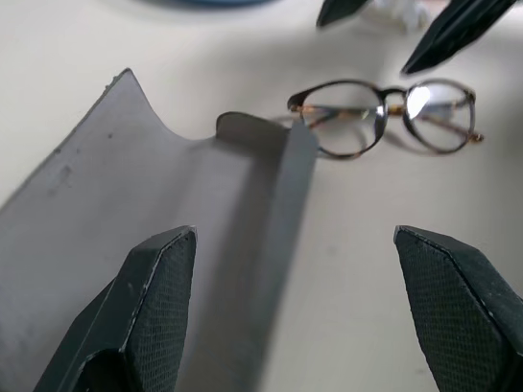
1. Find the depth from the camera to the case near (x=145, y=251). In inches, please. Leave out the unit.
3.0
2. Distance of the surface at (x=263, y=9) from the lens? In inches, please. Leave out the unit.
13.3
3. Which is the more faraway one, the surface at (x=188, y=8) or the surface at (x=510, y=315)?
surface at (x=188, y=8)
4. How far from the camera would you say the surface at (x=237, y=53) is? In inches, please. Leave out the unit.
11.4
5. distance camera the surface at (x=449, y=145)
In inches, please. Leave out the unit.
9.3
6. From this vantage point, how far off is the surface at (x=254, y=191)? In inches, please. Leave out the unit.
8.0
